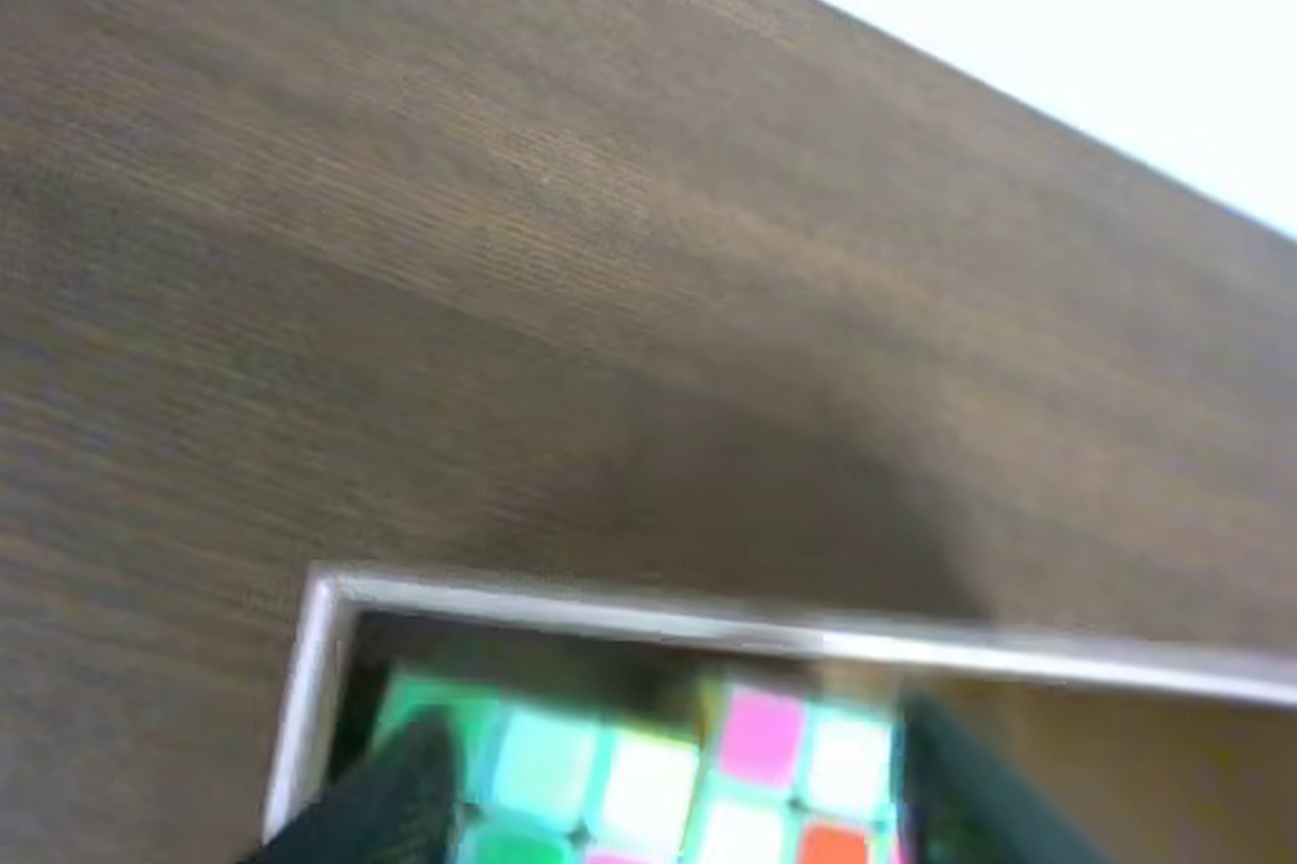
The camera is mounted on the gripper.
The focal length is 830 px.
Q1. To grasp the cube at <642, 801>, what opening width is needed?
A1. 0.6 inches

